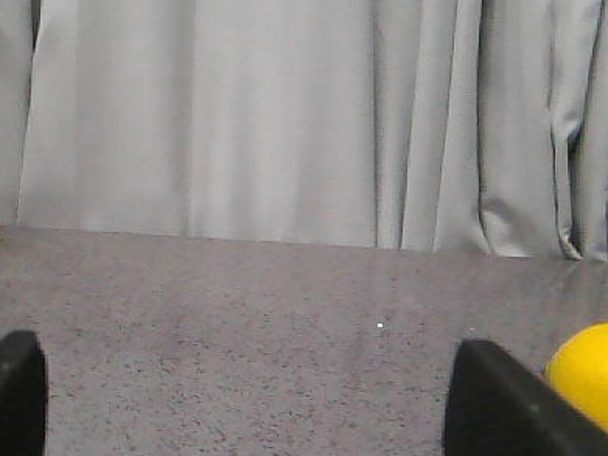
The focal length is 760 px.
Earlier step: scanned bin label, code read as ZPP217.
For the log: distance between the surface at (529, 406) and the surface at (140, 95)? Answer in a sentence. The distance from the surface at (529, 406) to the surface at (140, 95) is 713 mm.
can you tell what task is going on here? Not clearly; the gripper is open with nothing visible between its fingers.
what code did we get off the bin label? ZPP217
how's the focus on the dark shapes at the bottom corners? Blurry, out of focus
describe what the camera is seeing A speckled grey-brown surface in front of pale grey curtains, with part of a rounded yellow object at the right edge and blurry dark gripper fingers in the lower corners.
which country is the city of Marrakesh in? Marrakesh is in Morocco.
